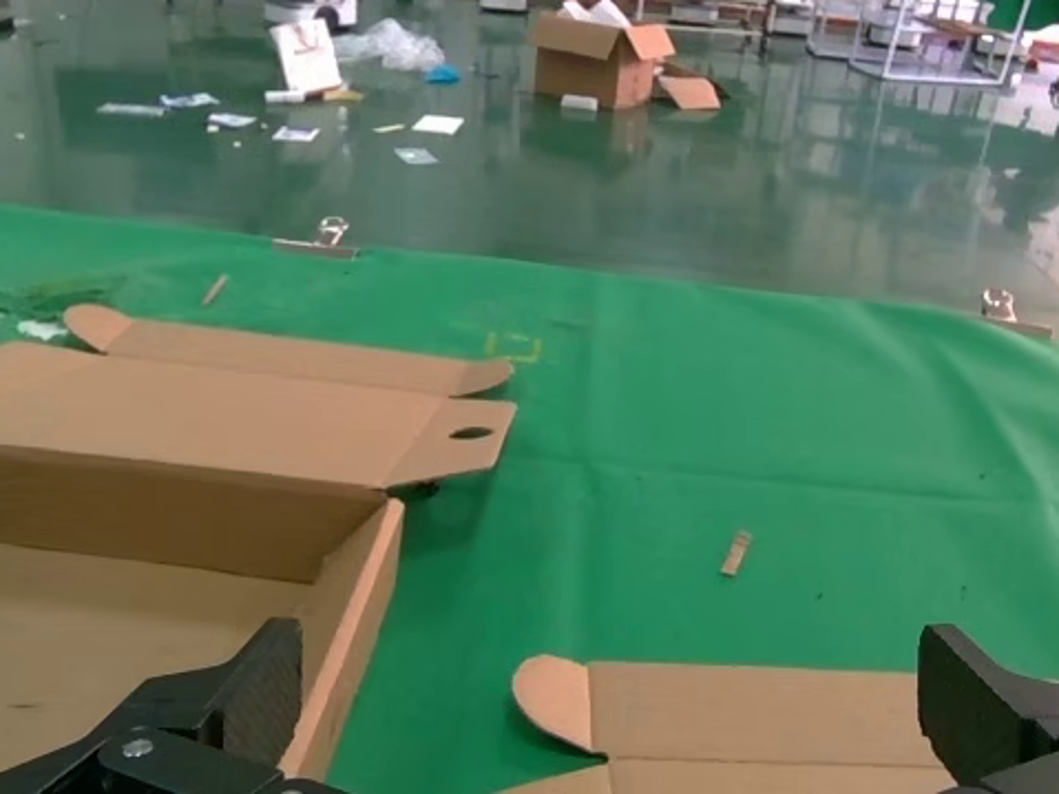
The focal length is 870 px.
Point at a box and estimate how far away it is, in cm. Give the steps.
Pixel: (586, 58)
Opposite edges: (538, 56), (652, 68)
Span in the image = √((652 - 538)² + (68 - 56)²) = 115 px
Real span ≈ 55.5 cm
Depth = focal length × real span / span in the image = 870 × 55.5 / 115 = 419.9 cm
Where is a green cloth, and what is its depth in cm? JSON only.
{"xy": [920, 465], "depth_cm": 52.5}
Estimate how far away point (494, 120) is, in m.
3.983
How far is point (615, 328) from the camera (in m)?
0.658
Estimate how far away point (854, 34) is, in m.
5.652
